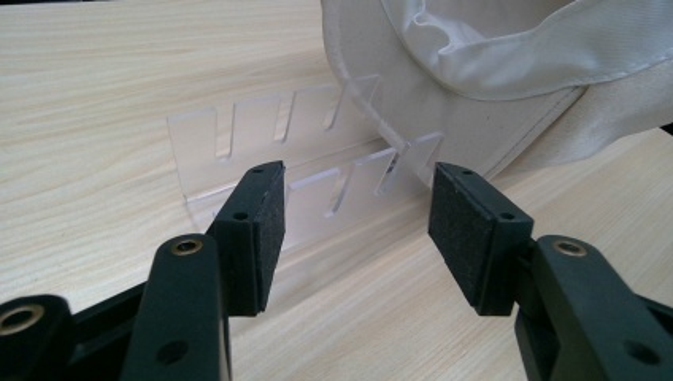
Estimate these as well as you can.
When you look at this picture and think about how far things are from the camera, which would you say is nearer, the stiffer brim located at <478, 129> or the point at <161, 194>?
1. the point at <161, 194> 2. the stiffer brim located at <478, 129>

2

Of the point at <476, 197> and the point at <349, 32>, which sits deeper in the scene?
1. the point at <476, 197> 2. the point at <349, 32>

2

Is the gap between the camera and the point at <423, 121> smaller than 400 mm?
1. Yes 2. No

1

I'd like the distance from the camera to the point at <380, 42>.
1. 137 mm 2. 236 mm

2

